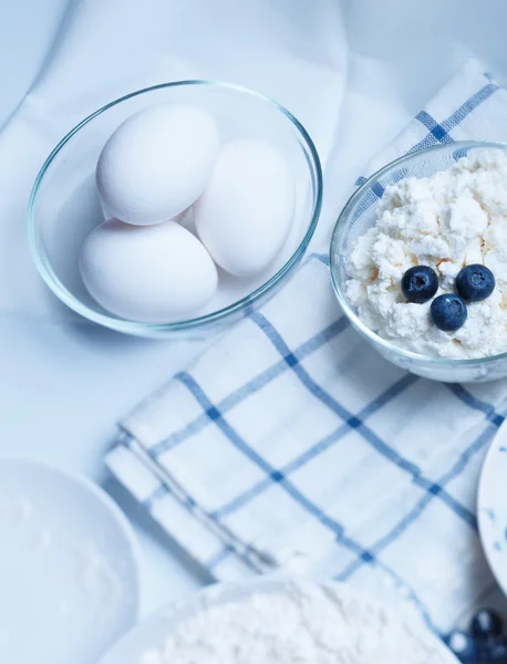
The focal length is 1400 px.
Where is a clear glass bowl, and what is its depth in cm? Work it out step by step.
Position in the image: (83, 209)
Edge pixels: (30, 238), (318, 156)
Apparent span = √((318 − 30)² + (238 − 156)²) = 299 px
Actual span ≈ 13.3 cm
Distance from the camera = focal length × actual span ÷ apparent span = 1400 × 13.3 ÷ 299 = 62.3 cm
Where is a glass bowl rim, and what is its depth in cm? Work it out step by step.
Position in the image: (205, 318)
Edge pixels: (48, 284), (316, 147)
Apparent span = √((316 − 48)² + (284 − 147)²) = 301 px
Actual span ≈ 12.8 cm
Distance from the camera = focal length × actual span ÷ apparent span = 1400 × 12.8 ÷ 301 = 59.5 cm
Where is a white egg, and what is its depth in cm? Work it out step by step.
Position in the image: (147, 271)
Edge pixels: (81, 256), (216, 286)
Apparent span = √((216 − 81)² + (286 − 256)²) = 138 px
Actual span ≈ 5.7 cm
Distance from the camera = focal length × actual span ÷ apparent span = 1400 × 5.7 ÷ 138 = 57.8 cm
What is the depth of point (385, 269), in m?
0.554
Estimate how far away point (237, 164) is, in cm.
58.3
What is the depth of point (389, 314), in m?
0.554
